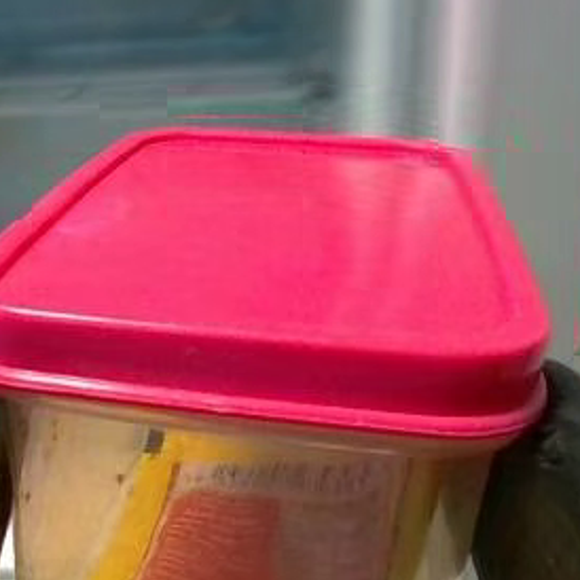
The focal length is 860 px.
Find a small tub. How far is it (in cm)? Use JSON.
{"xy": [259, 343], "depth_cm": 7.5}
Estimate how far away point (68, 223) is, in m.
0.107
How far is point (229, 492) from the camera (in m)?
0.084
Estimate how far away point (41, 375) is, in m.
0.080
